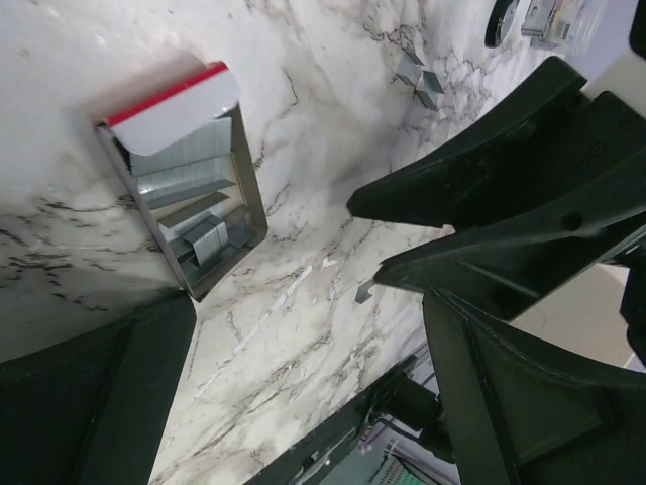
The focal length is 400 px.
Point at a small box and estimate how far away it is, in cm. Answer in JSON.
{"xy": [176, 147], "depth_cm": 11.2}
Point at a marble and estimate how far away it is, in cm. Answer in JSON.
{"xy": [286, 348], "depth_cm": 24.5}
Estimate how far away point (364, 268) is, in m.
0.30
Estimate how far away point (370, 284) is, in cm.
32.8
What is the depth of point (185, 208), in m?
0.13
